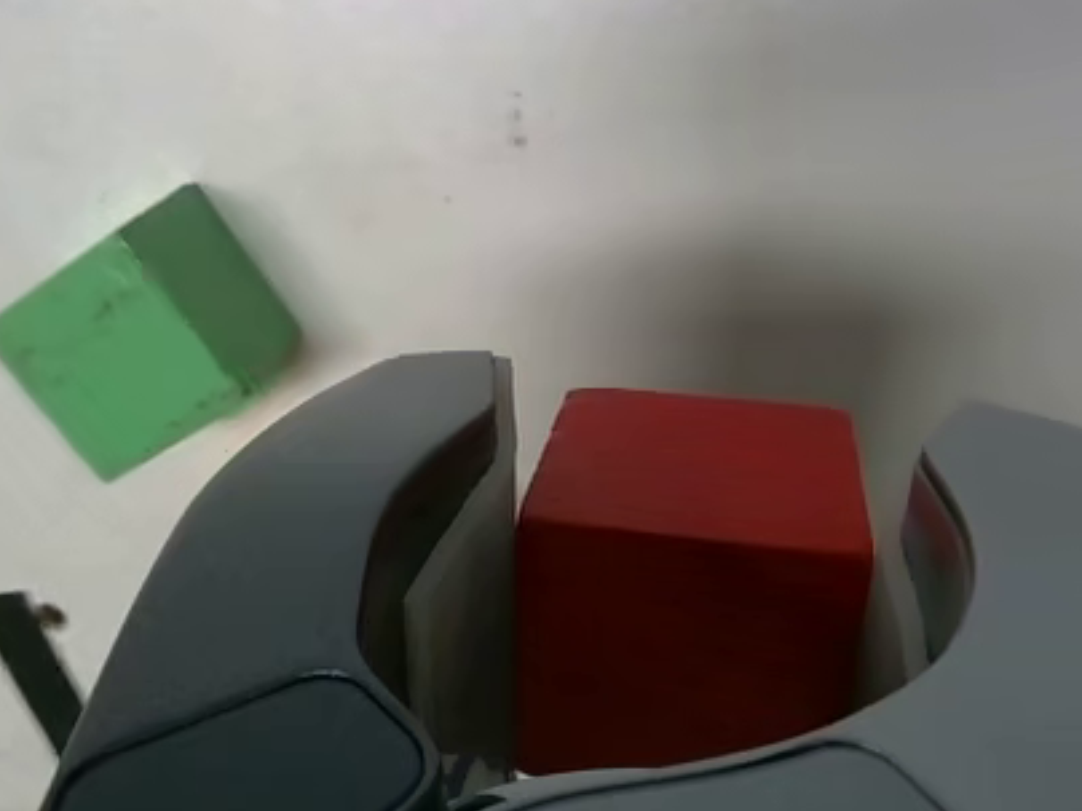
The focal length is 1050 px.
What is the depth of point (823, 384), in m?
0.23
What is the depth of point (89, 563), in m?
0.28
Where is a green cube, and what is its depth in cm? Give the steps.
Location: (159, 333)
Edge pixels: (46, 412), (254, 265)
Size in pixels = sqrt((254 - 46)^2 + (412 - 265)^2) = 255 px
Real size: about 5.5 cm
Distance from the camera = focal length * real size / size in pixels = 1050 * 5.5 / 255 = 22.6 cm
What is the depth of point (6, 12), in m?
0.21
